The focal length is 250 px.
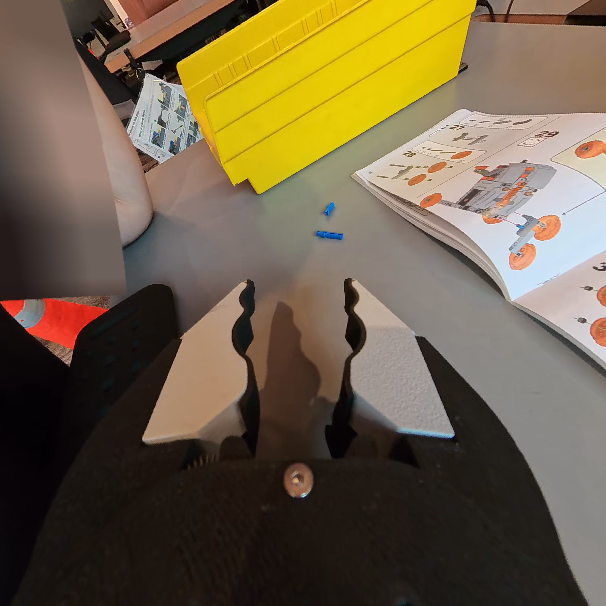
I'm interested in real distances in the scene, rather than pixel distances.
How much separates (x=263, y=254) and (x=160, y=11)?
261.0 centimetres

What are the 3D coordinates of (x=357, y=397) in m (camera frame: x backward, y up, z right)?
(-0.071, -0.026, 0.015)

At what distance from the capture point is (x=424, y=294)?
6.58 inches

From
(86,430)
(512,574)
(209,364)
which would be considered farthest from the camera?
(86,430)

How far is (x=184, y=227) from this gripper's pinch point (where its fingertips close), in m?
0.230

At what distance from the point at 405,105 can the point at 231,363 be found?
1.139 feet

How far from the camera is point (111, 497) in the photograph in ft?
0.167

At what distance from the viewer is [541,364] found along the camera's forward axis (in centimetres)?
12.8

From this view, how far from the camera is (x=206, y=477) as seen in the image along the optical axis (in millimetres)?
51

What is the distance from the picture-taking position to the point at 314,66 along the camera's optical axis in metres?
0.222

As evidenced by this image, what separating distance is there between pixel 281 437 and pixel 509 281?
159 mm

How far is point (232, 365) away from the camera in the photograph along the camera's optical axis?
81 millimetres

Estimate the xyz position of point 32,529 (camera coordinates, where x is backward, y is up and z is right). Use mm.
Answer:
(-141, -125, -150)

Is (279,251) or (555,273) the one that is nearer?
(555,273)

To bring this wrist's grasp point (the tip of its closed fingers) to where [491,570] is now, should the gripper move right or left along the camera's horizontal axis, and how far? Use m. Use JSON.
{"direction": "right", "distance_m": 0.031}

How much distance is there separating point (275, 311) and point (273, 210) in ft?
0.422

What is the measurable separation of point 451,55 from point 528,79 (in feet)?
0.259

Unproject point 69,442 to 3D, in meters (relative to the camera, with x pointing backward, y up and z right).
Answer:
(-0.170, -0.093, -0.156)

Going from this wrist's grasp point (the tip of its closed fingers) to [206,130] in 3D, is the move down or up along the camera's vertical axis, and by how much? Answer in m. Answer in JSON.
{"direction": "up", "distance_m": 0.203}

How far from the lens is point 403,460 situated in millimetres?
62

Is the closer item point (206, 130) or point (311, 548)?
point (311, 548)

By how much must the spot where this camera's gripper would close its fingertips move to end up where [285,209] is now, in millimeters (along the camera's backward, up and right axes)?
(-113, 84, -17)

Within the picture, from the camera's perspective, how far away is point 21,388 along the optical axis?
0.591 ft

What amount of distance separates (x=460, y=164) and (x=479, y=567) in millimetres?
234

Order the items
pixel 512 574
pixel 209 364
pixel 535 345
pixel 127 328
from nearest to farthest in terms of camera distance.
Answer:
1. pixel 512 574
2. pixel 209 364
3. pixel 535 345
4. pixel 127 328

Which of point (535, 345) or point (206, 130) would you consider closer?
point (535, 345)

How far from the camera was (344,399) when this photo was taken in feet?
0.485
